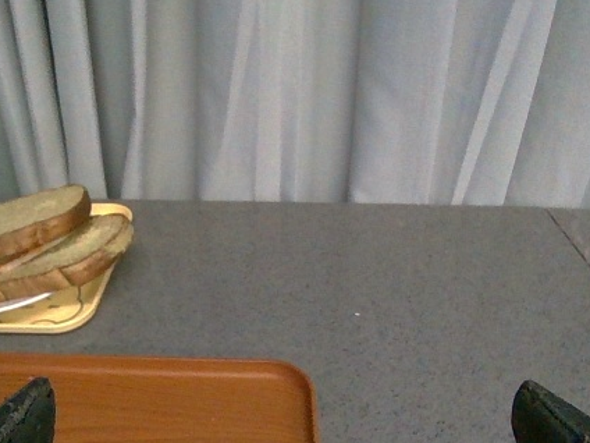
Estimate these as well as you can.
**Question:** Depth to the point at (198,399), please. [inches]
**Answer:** 15.8 inches

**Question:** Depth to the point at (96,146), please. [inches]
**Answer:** 25.9 inches

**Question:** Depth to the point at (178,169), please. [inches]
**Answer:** 27.1 inches

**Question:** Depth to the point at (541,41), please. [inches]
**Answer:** 22.5 inches

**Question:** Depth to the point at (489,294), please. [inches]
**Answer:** 21.5 inches

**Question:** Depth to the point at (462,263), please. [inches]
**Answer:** 23.4 inches

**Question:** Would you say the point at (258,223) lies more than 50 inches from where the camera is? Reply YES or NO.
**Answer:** NO

